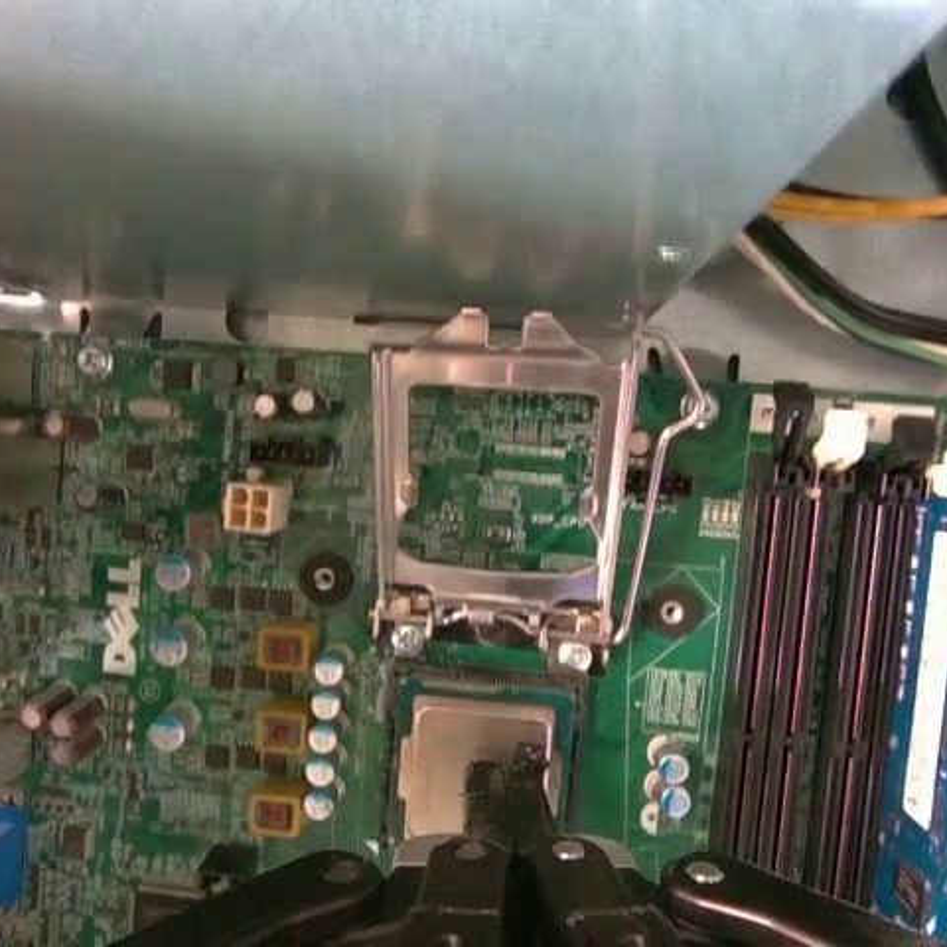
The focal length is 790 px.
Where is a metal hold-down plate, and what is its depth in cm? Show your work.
Location: (557, 606)
Opposite edges: (377, 465), (622, 489)
Apparent size = √((622 - 377)² + (489 - 465)²) = 246 px
Real size ≈ 4.7 cm
Distance from the camera = focal length · real size / apparent size = 790 · 4.7 / 246 = 15.1 cm
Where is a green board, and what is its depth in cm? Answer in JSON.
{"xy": [127, 823], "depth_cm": 17.9}
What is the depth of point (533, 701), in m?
0.164
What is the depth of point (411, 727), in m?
0.167
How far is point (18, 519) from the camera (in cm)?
17.8
